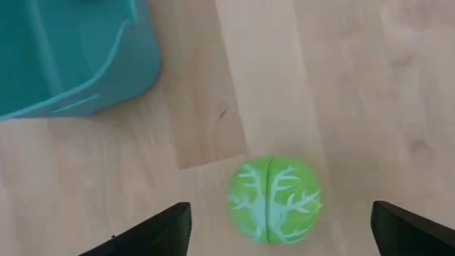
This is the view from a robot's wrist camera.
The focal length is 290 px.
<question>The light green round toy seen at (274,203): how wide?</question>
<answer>Maybe 1.9 in.</answer>
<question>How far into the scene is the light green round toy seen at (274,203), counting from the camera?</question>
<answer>About 5.8 in from the camera.</answer>
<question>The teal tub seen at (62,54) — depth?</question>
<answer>I'd say 8.3 in.</answer>
